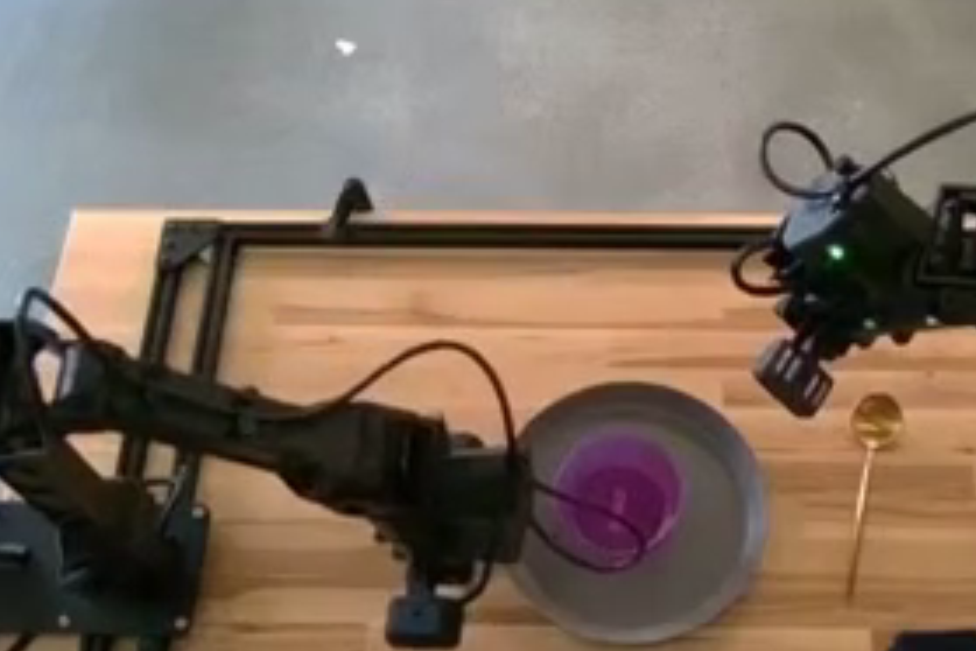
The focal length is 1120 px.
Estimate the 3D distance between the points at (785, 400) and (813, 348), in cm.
4.3
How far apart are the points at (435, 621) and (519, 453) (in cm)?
16.3
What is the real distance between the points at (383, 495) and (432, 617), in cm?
15.5
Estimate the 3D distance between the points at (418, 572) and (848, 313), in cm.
41.6
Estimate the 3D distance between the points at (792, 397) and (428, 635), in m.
0.350
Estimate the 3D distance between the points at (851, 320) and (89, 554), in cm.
62.2
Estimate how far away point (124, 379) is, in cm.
68.8
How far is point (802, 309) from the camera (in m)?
0.827
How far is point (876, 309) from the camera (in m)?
0.752
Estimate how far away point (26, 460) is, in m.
0.691
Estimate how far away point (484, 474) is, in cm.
81.4
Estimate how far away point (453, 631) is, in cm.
89.8
